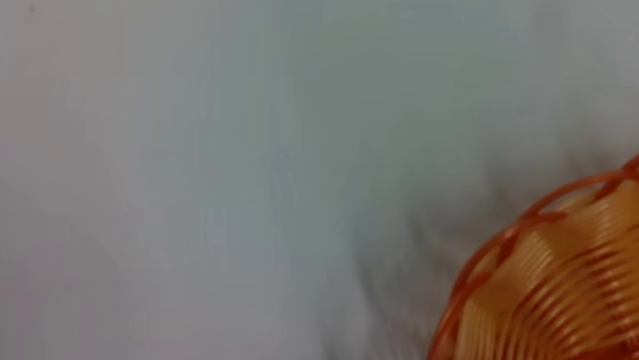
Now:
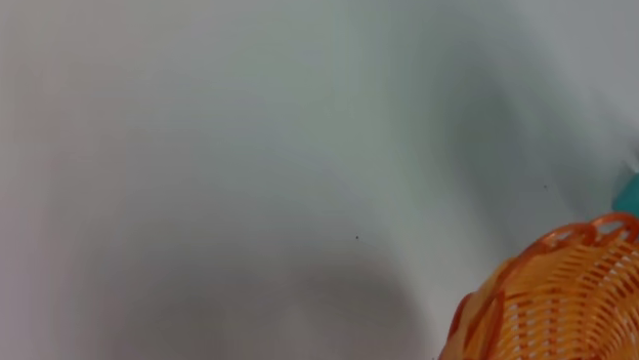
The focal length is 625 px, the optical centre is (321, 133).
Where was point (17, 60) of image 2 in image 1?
out of view
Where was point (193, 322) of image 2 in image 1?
out of view
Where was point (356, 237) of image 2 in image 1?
out of view
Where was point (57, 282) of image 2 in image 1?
[559, 120]
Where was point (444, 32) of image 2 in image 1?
out of view
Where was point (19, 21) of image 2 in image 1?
out of view
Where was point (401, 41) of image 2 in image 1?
out of view
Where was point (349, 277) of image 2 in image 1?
out of view
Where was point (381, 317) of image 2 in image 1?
out of view
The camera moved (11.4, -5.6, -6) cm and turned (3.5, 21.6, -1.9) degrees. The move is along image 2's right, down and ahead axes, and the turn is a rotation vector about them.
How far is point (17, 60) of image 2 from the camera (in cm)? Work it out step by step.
Match in image 1: out of view, so can't triangulate
Estimated depth ≈ 28.9 cm
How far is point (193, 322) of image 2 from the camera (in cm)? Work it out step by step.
Match in image 1: out of view, so can't triangulate
Estimated depth ≈ 29.6 cm
